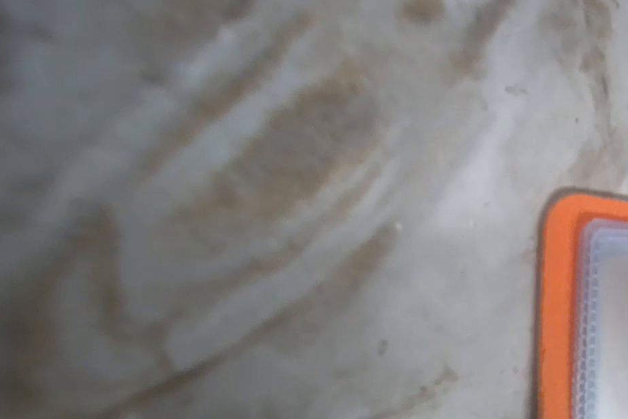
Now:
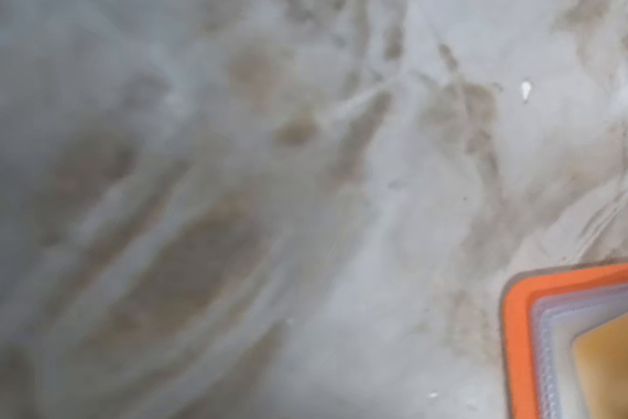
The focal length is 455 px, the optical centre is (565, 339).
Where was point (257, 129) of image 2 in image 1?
out of view
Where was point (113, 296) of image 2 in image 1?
[216, 161]
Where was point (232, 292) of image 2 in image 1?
[343, 180]
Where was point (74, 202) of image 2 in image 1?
[183, 37]
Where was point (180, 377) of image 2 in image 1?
[280, 272]
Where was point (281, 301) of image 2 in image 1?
[392, 201]
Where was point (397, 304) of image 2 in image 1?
[505, 226]
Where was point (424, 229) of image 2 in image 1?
[536, 146]
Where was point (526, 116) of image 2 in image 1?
out of view
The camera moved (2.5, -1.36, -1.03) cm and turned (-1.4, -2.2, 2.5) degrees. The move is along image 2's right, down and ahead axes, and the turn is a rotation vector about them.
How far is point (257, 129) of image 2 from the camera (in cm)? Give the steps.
In image 1: out of view, so can't triangulate
Estimated depth ≈ 7.4 cm
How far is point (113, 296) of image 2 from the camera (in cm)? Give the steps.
In image 1: (216, 161)
Lens distortion: small, but non-square pixels can throw off triangulation
Estimated depth ≈ 6.6 cm
